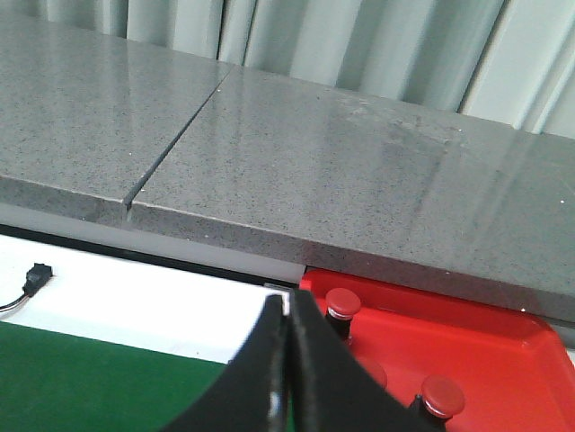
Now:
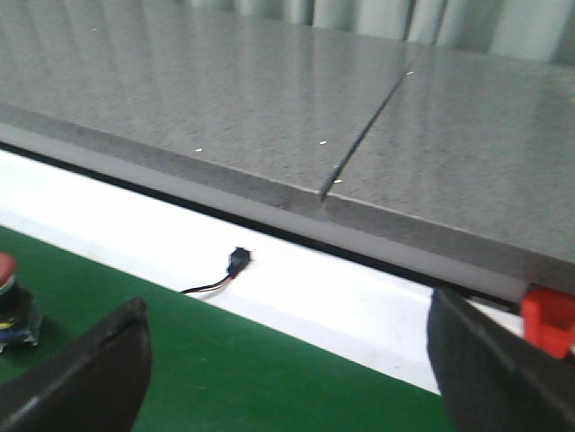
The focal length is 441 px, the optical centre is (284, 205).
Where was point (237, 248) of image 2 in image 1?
[36, 265]
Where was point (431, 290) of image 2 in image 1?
[232, 282]
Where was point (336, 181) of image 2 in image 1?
[141, 190]
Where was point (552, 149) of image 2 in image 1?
[328, 158]
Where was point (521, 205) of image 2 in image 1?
[299, 204]
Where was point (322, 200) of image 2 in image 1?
[127, 209]
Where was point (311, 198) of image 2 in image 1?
[115, 207]
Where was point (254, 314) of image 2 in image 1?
[57, 326]
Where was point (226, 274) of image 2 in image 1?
[22, 292]
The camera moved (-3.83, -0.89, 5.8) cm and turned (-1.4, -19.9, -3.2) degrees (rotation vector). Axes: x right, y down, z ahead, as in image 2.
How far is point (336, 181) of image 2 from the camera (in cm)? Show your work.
Match in image 1: (141, 190)
Lens distortion: small
Corrected for the turn = (141, 190) rotated by (1.4, 19.9, 3.2) degrees = (300, 177)
Parallax in x = 300 - 336 = -36 px
Pixels from centre = 300 - 284 = 16 px
Depth = (focal length * move right - pixels from centre * move ahead) / parallax = (441 * (-3.83) - 16 * 5.8) / (-36) = (-1689.03 - 92.8) / (-36) = -1781.83 / (-36) = 49.5 cm
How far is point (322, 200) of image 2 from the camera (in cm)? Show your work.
Match in image 1: (127, 209)
Lens distortion: small
Corrected for the turn = (127, 209) rotated by (1.4, 19.9, 3.2) degrees = (287, 194)
Parallax in x = 287 - 322 = -35 px
Pixels from centre = 287 - 284 = 3 px
Depth = (focal length * move right - pixels from centre * move ahead) / parallax = (441 * (-3.83) - 3 * 5.8) / (-35) = (-1689.03 - 17.4) / (-35) = -1706.43 / (-35) = 48.8 cm
